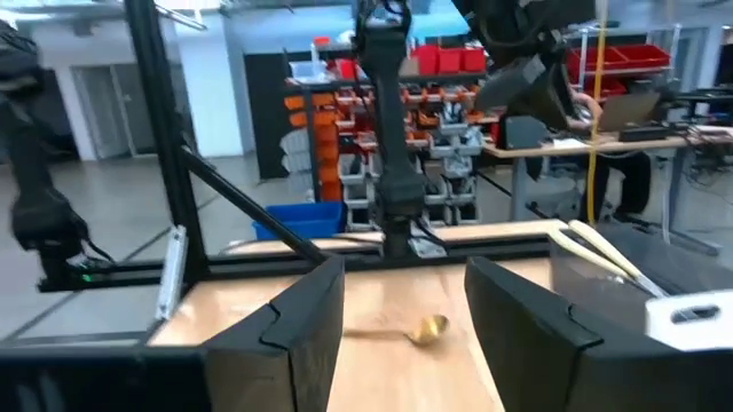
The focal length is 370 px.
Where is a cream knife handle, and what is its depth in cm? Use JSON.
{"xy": [593, 238], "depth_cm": 52.6}
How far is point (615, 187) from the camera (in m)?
2.90
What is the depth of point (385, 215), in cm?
63.7
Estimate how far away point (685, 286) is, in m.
0.46
